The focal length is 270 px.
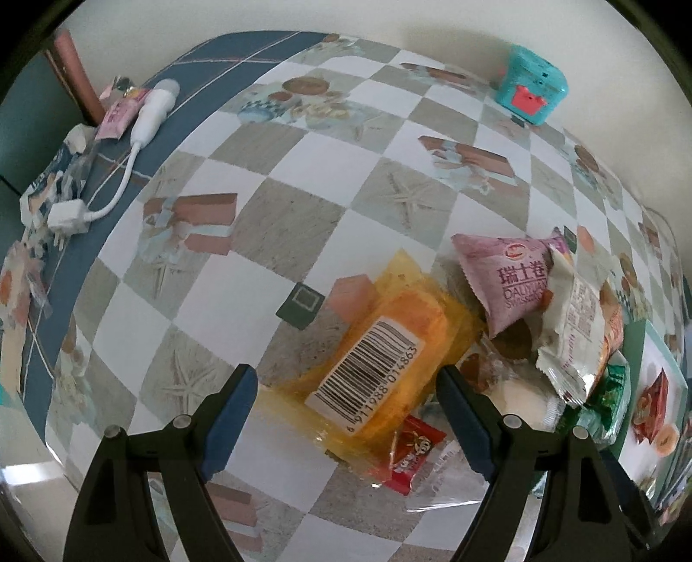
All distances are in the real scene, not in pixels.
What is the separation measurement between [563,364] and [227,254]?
0.207 m

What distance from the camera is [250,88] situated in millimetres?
214

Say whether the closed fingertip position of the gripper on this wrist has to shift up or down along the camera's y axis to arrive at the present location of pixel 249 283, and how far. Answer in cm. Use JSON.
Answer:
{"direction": "up", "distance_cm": 4.3}

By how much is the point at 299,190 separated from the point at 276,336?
0.101 meters

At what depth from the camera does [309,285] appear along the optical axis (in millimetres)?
157

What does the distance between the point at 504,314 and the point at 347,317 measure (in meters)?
0.091

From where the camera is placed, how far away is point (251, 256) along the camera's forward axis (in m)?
0.160

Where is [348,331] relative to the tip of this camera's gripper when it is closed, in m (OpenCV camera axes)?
(0.002, -0.015, 0.020)

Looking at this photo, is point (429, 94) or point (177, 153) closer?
point (177, 153)

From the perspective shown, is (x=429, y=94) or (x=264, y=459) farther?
(x=429, y=94)

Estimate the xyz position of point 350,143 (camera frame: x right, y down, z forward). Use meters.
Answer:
(0.005, -0.125, 0.190)

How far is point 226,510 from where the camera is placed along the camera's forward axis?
0.115 m

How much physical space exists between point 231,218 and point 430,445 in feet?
0.623

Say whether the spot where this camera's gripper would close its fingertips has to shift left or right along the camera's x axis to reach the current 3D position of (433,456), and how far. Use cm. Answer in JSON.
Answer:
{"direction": "right", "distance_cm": 4.9}

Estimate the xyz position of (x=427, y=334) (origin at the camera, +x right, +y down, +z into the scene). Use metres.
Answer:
(0.035, 0.016, 0.110)

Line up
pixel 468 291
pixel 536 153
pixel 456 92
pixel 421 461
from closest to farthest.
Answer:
pixel 421 461, pixel 468 291, pixel 536 153, pixel 456 92

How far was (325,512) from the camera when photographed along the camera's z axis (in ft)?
0.391

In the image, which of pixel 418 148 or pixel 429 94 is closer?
pixel 418 148

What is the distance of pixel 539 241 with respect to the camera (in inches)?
5.46

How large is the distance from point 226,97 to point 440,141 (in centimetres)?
23.2

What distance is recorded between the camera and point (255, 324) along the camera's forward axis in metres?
0.149

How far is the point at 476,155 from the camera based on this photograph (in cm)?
19.5

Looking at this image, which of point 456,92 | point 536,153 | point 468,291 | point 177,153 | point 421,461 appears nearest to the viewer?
point 421,461

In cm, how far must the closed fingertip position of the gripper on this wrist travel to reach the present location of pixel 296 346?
3.3

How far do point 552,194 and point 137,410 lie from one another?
0.400 metres

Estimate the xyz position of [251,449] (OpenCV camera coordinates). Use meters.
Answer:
(-0.054, 0.088, 0.129)

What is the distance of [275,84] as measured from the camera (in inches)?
8.52
